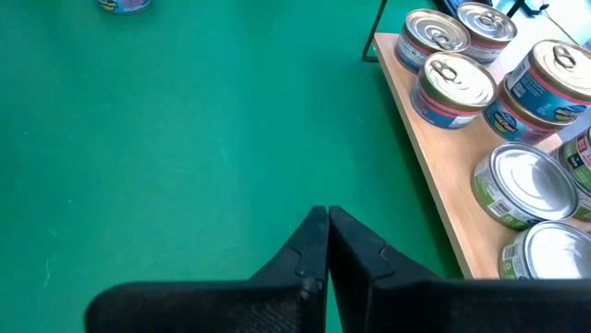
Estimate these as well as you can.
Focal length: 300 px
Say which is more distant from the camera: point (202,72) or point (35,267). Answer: Point (202,72).
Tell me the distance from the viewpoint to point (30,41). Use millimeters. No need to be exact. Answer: 372 mm.
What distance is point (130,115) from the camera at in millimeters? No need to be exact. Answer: 337 mm.
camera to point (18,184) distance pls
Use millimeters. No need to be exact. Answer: 276 mm.
